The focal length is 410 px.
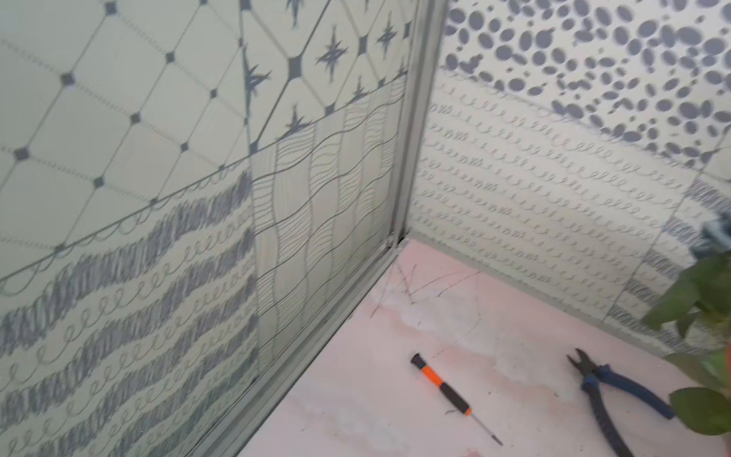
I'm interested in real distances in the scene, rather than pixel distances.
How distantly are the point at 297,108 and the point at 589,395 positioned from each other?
482 mm

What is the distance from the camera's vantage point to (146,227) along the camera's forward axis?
0.31m

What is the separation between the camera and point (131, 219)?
0.30 meters

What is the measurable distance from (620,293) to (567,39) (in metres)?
0.36

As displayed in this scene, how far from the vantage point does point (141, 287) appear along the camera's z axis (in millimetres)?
330

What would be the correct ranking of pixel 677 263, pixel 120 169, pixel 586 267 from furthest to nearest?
pixel 586 267 > pixel 677 263 > pixel 120 169

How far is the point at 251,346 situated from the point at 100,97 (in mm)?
307

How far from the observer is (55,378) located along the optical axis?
0.981 feet

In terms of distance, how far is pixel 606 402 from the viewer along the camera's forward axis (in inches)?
19.66

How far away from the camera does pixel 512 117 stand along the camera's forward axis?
0.58 meters

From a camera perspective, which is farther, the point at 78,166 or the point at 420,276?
the point at 420,276

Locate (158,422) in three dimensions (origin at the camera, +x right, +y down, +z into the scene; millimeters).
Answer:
(-181, 165, 405)

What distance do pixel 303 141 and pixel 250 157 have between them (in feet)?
0.24

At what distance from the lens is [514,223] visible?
644 mm

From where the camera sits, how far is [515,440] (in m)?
0.46

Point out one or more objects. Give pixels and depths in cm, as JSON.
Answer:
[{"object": "screwdriver", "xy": [451, 395], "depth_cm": 48.5}]

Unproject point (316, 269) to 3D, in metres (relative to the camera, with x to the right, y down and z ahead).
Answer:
(-0.060, 0.053, 0.574)
